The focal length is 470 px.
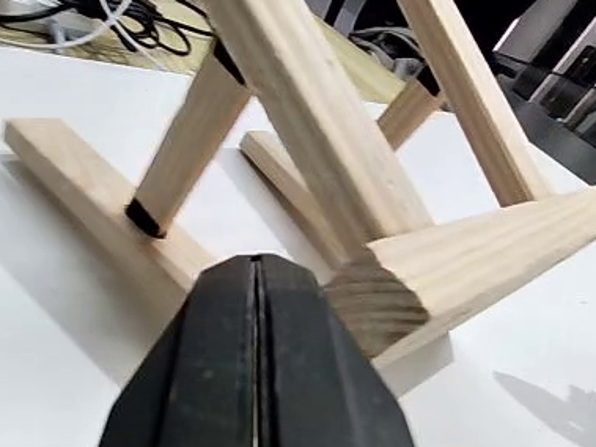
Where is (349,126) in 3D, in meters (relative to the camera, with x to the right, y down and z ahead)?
(0.015, -0.029, 0.149)

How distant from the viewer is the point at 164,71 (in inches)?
20.69

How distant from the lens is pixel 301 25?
0.156 metres

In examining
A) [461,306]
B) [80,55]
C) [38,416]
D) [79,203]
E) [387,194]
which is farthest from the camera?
[80,55]

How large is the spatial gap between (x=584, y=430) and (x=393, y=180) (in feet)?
1.054

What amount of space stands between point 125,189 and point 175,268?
7.0cm

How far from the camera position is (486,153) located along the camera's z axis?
27.1 cm

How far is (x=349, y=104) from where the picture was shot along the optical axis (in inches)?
6.07

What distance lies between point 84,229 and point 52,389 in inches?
4.27

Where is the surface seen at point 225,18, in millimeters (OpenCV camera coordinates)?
(-22, -62, 148)

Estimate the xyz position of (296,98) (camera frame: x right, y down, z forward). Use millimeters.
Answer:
(-1, -37, 143)

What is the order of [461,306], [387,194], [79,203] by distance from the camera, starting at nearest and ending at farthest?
1. [461,306]
2. [387,194]
3. [79,203]

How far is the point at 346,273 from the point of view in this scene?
0.119 metres

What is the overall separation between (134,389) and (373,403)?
0.104 ft

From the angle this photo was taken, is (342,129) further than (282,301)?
Yes

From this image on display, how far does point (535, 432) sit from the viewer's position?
0.333 m

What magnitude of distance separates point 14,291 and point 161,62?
0.387m

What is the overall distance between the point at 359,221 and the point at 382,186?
14 millimetres

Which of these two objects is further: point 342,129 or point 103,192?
point 103,192

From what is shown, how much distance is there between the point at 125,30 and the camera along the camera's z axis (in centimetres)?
52.1

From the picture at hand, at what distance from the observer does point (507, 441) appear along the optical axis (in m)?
0.313

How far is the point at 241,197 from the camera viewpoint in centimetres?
37.0

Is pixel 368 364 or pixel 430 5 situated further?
pixel 430 5
